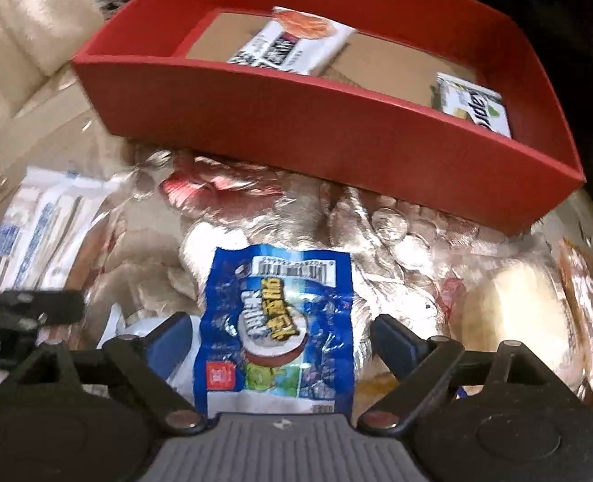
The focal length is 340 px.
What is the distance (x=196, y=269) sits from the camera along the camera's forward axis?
0.555 ft

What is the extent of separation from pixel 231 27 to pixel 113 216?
194 mm

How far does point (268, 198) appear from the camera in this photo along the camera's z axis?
0.615 ft

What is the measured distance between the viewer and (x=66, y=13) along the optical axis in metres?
0.197

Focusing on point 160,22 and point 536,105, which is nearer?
point 536,105

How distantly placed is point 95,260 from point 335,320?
5.46 inches

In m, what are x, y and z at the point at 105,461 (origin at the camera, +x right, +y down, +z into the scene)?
(-0.030, 0.035, 0.039)

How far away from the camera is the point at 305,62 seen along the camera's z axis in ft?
0.671

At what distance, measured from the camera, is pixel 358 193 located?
0.625 feet

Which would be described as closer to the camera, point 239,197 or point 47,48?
point 239,197

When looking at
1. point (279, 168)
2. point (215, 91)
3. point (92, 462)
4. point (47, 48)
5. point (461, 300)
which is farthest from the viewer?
point (47, 48)

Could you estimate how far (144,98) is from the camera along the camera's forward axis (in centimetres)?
15.7

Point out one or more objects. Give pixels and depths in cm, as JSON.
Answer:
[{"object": "blue snack pouch", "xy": [276, 325], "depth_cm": 12.7}, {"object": "red box", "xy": [324, 139], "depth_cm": 16.0}]

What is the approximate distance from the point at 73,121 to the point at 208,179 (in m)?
0.148

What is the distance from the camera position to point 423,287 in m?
0.169

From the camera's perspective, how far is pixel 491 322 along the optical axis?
4.96 inches

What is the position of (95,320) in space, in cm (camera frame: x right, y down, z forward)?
(-10.8, 4.3, 15.7)

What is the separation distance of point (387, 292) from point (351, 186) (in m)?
0.064
